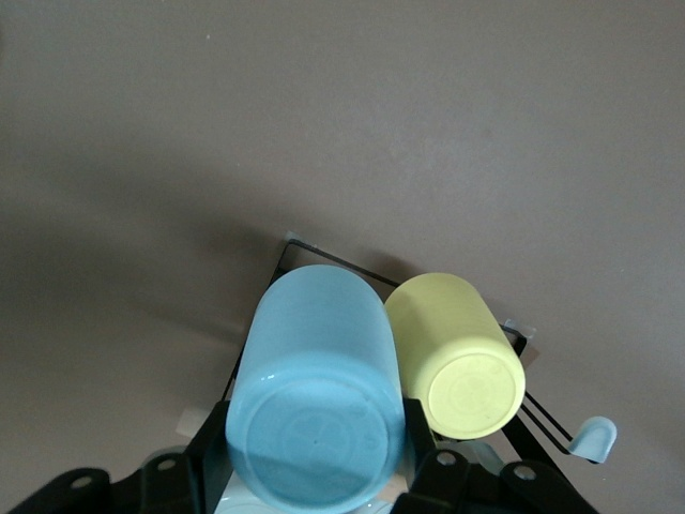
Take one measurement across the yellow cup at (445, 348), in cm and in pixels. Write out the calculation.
True size ~ 9.9 cm
Edges: (407, 281), (493, 432)
Size in the image = sqrt((493 - 407)**2 + (432 - 281)**2) = 174 px
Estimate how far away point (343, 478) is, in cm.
12.5
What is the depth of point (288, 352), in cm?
12.7
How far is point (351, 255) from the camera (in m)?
0.349
